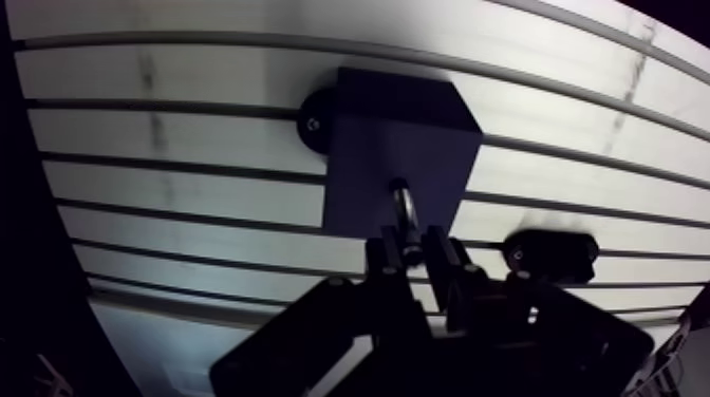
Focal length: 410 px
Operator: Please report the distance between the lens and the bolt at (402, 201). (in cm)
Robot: 19.7
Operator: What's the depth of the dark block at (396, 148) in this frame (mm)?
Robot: 197
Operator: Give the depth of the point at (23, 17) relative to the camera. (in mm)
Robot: 204
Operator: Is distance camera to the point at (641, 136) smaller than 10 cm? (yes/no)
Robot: no
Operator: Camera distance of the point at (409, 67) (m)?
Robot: 0.240
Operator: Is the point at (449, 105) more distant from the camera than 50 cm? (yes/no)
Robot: no
